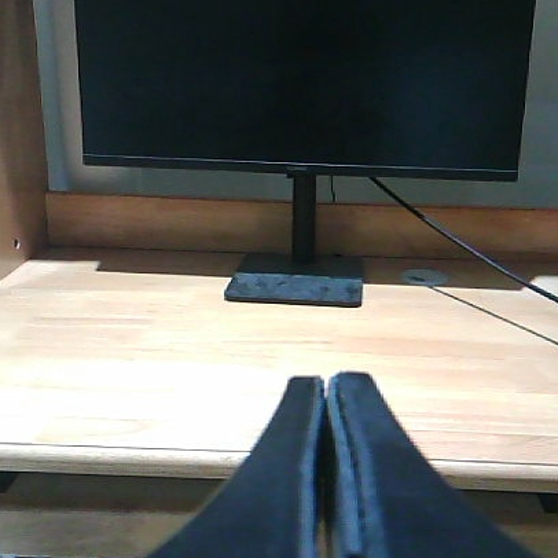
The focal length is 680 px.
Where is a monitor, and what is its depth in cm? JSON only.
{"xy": [301, 65], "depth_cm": 83.2}
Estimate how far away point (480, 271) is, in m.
0.986
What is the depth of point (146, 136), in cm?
85.1
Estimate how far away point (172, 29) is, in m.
0.817
